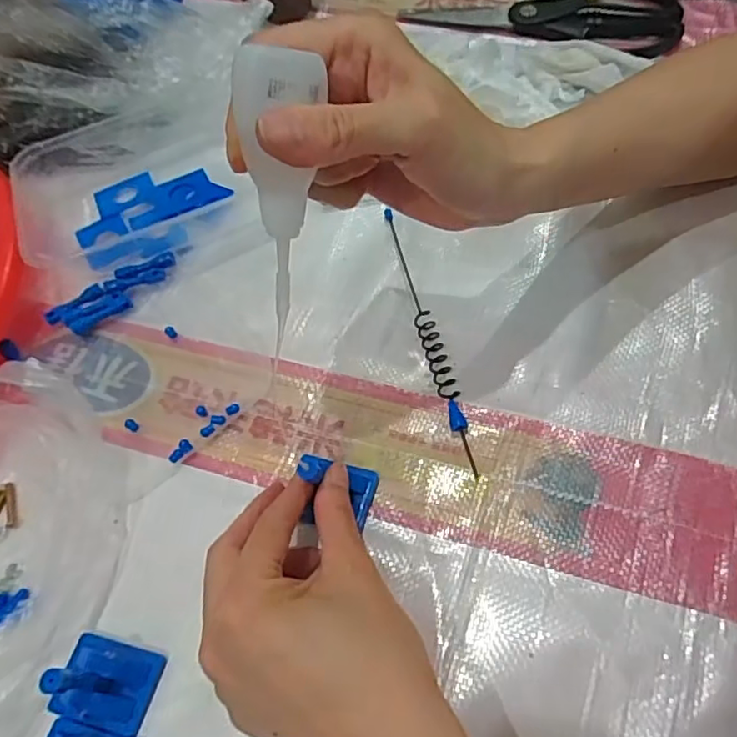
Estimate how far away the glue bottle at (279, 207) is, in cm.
23.2
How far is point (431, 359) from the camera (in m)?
0.356
